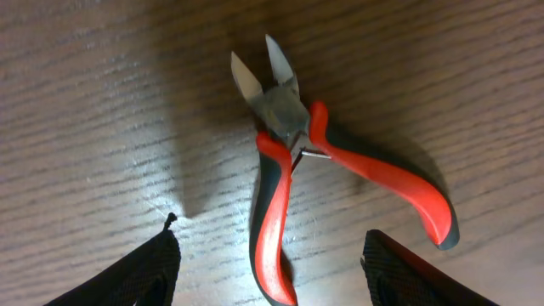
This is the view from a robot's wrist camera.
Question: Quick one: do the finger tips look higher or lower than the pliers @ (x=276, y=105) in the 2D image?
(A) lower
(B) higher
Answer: (A) lower

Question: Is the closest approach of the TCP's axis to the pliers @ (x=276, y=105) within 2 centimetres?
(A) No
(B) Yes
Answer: (A) No

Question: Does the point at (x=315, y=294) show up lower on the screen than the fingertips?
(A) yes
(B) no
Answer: (A) yes

